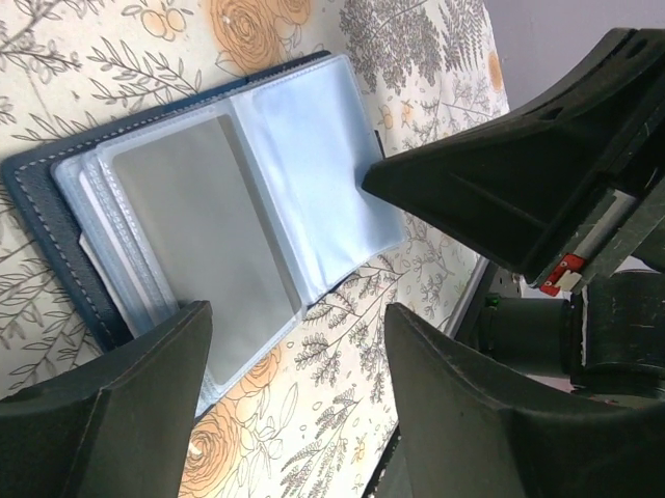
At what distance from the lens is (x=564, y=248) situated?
0.18m

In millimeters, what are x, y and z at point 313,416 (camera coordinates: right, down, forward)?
(-10, 80, 212)

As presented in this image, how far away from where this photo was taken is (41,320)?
11.9cm

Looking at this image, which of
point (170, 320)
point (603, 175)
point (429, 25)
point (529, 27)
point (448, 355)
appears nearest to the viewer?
point (448, 355)

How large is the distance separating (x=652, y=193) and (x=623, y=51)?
5.5 cm

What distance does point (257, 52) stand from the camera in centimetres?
19.5

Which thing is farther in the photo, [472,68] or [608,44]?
[472,68]

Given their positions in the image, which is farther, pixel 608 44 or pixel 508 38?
pixel 508 38

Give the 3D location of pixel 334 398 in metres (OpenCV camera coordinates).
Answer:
(0.000, 0.076, 0.226)

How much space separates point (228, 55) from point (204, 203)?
0.07 m

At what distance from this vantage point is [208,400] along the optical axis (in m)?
0.16

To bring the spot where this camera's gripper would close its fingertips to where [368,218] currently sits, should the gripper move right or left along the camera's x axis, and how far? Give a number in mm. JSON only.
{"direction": "right", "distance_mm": 29}

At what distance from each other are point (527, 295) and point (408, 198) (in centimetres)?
32.0

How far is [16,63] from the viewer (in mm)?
118

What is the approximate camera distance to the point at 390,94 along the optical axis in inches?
11.48

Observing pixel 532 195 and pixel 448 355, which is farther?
pixel 532 195

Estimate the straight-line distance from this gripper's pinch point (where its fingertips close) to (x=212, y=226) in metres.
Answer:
0.04

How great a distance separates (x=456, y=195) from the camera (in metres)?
0.20

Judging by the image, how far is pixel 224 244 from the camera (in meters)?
0.16

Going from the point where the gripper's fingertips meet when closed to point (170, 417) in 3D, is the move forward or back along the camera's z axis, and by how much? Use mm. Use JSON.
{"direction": "back", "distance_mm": 45}

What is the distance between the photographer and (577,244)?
7.08 inches

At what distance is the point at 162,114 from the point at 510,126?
0.14m

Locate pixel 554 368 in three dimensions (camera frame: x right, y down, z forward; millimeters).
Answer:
(164, 89, 339)

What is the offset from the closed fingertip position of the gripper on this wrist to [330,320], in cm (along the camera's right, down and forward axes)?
(1.0, 1.6, 7.9)

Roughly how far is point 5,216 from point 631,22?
0.58 m

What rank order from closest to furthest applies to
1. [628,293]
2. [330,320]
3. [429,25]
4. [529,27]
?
[330,320]
[628,293]
[429,25]
[529,27]

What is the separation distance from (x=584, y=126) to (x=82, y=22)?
0.18m
